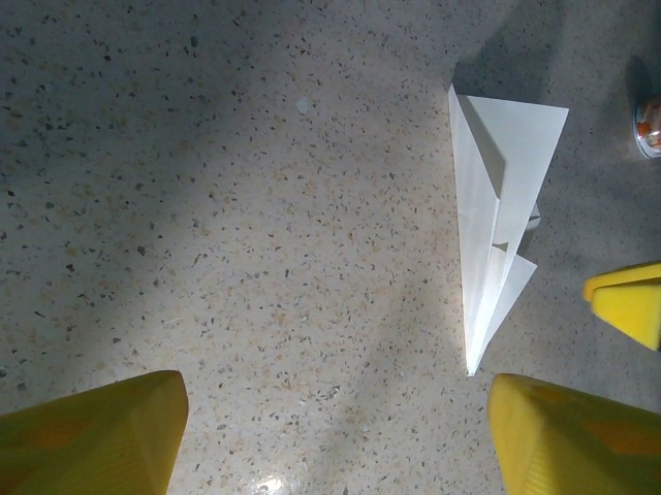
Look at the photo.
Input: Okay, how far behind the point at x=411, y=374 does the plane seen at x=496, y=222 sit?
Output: 0.046 m.
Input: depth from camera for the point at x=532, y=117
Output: 0.328 m.
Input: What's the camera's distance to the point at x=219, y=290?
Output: 0.197 m.
